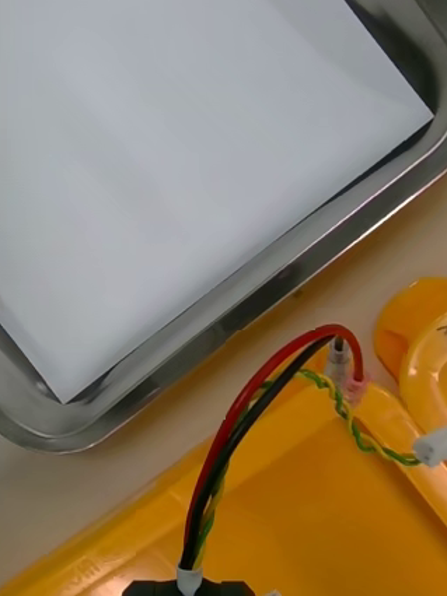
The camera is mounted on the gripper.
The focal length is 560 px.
Out of the spot at pixel (324, 543) and the spot at pixel (149, 160), which one is the farther away?
The spot at pixel (324, 543).
Looking at this photo, what's the depth of the spot at pixel (164, 129)?
Roughly 24.5 centimetres.
What is the distance between the spot at pixel (149, 160) and the spot at pixel (324, 543), measured point to point?
Roughly 21.6 centimetres.
distance camera the spot at pixel (383, 135)
Roughly 23.8 centimetres.
